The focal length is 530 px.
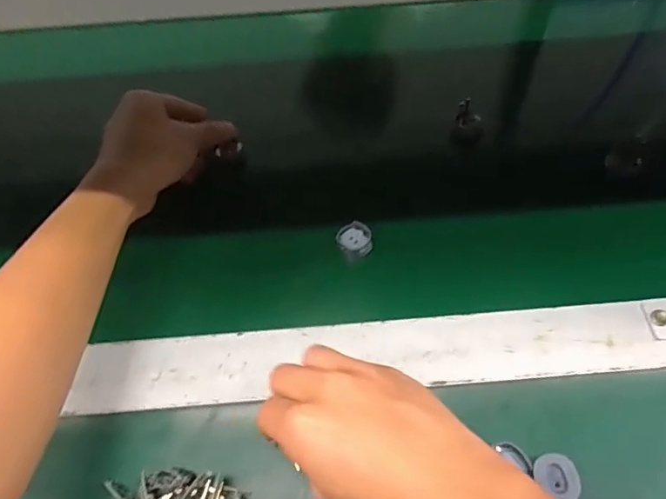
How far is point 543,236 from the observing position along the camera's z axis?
0.461 meters

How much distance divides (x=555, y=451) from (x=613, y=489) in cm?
3.6

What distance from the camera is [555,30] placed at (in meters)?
0.665

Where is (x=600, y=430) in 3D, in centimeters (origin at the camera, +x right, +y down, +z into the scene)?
(16.6, 11.3, 32.5)

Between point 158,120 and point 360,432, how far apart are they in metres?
0.273

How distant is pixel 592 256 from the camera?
43.9 centimetres

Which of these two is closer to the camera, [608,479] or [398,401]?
[398,401]

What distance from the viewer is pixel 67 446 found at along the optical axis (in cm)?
33.7

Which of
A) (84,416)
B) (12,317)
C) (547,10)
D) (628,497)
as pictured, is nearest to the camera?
(12,317)

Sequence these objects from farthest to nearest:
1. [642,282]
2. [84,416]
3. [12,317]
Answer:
[642,282]
[84,416]
[12,317]

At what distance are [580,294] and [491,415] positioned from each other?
0.171 m

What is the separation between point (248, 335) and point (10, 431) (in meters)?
0.154

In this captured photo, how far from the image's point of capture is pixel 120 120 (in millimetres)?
380

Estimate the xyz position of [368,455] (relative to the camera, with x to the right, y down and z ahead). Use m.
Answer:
(0.016, 0.094, 0.242)

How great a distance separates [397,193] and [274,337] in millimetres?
333

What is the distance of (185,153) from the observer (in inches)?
15.83

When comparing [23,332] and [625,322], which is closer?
[23,332]

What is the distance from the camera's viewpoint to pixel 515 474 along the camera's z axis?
9.30 inches

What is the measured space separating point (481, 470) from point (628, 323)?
0.192m

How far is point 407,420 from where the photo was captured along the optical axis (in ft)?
0.820

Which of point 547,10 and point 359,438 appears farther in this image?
point 547,10

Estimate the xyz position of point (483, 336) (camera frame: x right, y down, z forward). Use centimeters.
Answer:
(10.4, 6.0, 36.3)

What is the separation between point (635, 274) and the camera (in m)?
0.417
